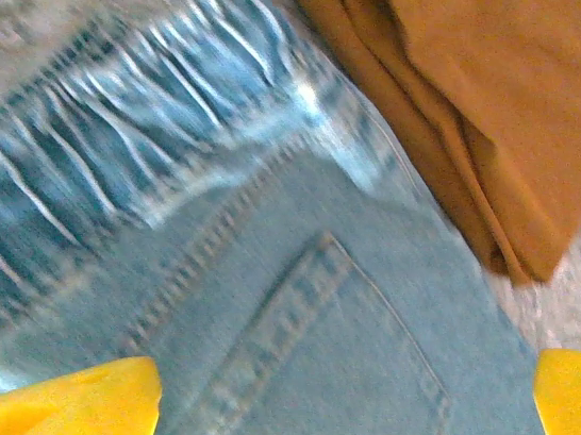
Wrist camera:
Question: Would a block dropped immediately to the image-left of the gathered waistband seen at (98, 145) crowd the space between the gathered waistband seen at (98, 145) and the back patch pocket seen at (332, 357)?
A. yes B. no
Answer: B

Question: When pixel columns are numbered from the left, which object has the smaller column index, the back patch pocket seen at (332, 357) or the gathered waistband seen at (98, 145)?
A. the back patch pocket B. the gathered waistband
Answer: B

